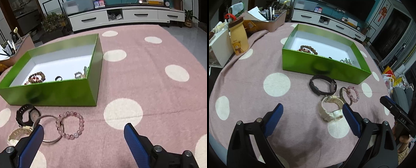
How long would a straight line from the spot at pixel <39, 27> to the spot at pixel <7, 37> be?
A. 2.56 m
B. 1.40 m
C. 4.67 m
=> B
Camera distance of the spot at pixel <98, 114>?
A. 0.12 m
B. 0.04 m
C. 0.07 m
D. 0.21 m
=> D
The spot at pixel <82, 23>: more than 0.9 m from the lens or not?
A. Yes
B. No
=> A
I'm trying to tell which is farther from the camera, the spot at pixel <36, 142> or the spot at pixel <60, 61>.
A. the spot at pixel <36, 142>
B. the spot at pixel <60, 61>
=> B
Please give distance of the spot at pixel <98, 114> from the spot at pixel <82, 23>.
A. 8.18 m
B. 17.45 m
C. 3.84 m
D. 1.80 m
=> D
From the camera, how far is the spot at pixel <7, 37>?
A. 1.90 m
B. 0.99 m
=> A
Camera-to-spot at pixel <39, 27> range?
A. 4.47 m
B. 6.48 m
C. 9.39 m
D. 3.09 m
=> D
